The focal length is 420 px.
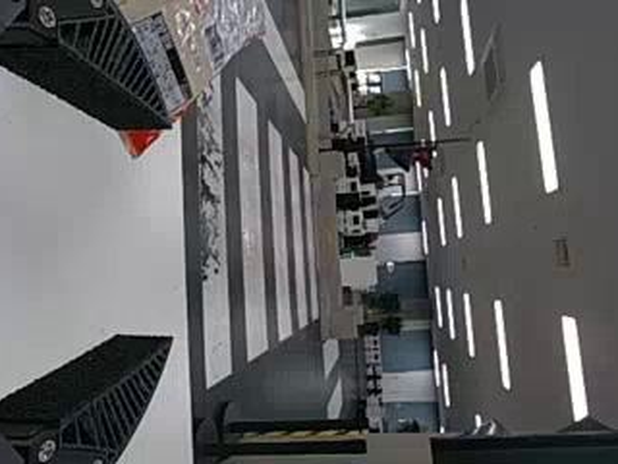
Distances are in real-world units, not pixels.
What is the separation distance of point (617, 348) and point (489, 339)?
3.898m

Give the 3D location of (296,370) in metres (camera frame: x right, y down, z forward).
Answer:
(-0.139, 1.530, 4.651)

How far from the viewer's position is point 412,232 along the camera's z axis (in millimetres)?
14148

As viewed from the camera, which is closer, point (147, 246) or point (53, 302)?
point (53, 302)

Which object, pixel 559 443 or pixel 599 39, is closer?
pixel 559 443

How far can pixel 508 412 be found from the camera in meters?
5.885

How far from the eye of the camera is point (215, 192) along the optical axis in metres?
2.779

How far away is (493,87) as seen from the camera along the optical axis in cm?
531.7

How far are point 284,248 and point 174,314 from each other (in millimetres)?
3934

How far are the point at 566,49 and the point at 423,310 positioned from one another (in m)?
11.400

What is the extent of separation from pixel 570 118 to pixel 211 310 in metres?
3.242

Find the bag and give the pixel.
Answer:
(184, 47)

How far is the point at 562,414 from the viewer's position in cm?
401.1

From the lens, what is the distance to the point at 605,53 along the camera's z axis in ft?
9.365

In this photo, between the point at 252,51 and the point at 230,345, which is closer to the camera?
the point at 230,345

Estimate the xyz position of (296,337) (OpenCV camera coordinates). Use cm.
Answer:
(-14.3, 119.8, 478.1)

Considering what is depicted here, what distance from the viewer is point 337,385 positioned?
762.4 cm

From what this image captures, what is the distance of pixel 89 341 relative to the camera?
17.22 inches
